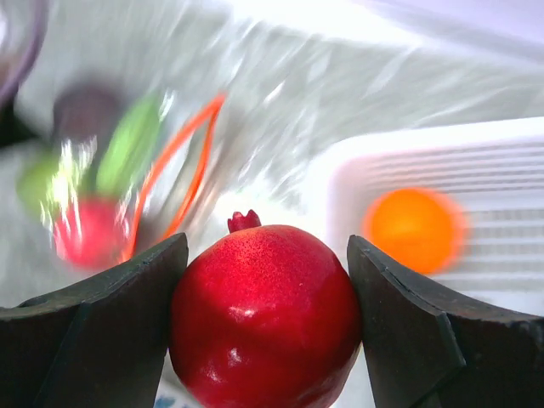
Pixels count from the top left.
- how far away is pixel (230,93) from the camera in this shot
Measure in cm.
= 39.3
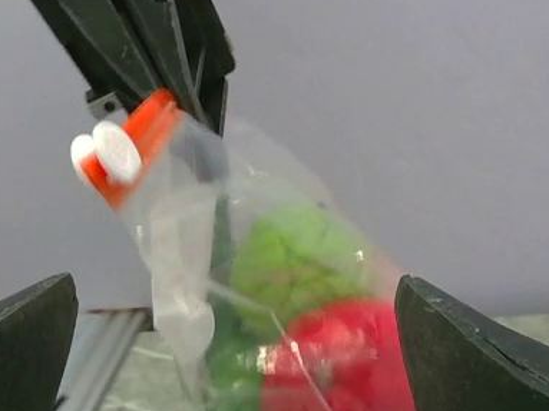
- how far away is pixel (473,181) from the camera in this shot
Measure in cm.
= 60.1
